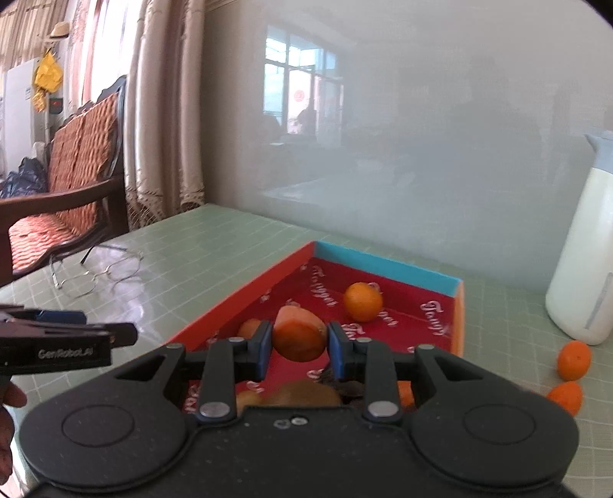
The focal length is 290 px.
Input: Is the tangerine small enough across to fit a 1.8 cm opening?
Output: No.
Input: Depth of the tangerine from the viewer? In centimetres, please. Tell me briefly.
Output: The depth is 26.3 cm.
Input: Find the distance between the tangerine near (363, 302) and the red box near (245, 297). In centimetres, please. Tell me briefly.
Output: It's about 11.0 cm.
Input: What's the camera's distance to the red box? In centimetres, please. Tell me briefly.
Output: I'd say 22.6 cm.
